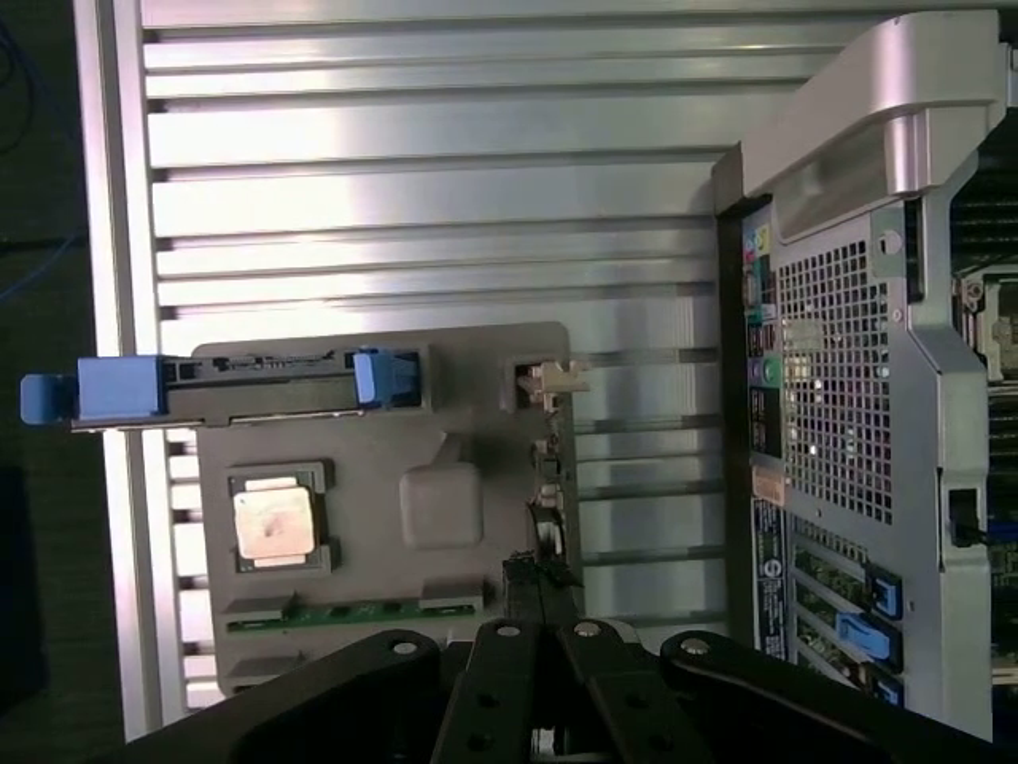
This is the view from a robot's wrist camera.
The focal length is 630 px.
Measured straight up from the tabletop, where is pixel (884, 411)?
~13.9 centimetres.
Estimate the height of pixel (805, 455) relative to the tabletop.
~7.8 centimetres.
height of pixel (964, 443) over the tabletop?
~16.8 centimetres.
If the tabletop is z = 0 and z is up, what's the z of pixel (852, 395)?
~11.8 centimetres.
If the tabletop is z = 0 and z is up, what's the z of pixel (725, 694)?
~28.2 centimetres.
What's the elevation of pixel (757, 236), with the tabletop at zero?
~3.7 centimetres.
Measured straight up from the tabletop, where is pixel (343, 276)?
~0.0 centimetres.
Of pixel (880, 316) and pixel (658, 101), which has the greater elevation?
Pixel (880, 316).
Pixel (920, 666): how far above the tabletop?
~15.6 centimetres.
